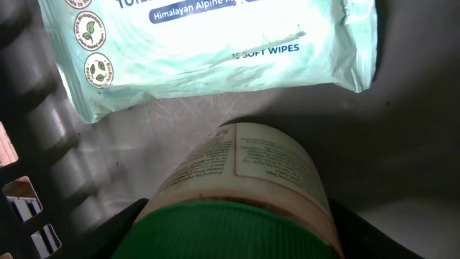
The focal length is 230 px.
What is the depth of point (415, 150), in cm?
10.0
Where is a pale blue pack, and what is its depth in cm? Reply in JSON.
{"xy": [142, 50], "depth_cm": 8.6}
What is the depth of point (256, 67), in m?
0.081
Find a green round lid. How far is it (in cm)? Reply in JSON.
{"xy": [197, 229], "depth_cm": 5.4}
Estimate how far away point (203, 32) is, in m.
0.078
